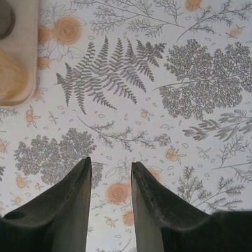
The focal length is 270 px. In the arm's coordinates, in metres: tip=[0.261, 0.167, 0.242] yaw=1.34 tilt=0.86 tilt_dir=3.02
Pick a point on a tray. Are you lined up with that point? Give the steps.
Tray: at (33, 42)
Going straight down, the gripper lands at: (135, 142)
Error right in the picture ≈ -0.143 m
Error up in the picture ≈ 0.139 m
Picture right, in the arm's axes = (cos(yaw), sin(yaw)) = (cos(1.34), sin(1.34)) = (0.229, 0.973)
Picture up, in the arm's axes = (-sin(yaw), cos(yaw)) = (-0.973, 0.229)
Move = error right × picture right + error up × picture up = -0.143 × (0.229, 0.973) + 0.139 × (-0.973, 0.229) = (-0.168, -0.107) m
Goal = tip + move = (0.261, 0.167) + (-0.168, -0.107) = (0.093, 0.060) m
Distance to move = √((-0.168)² + (-0.107)²) = 0.199 m
Lined up (within 0.02 m)? 0.199 ≥ 0.02, so no
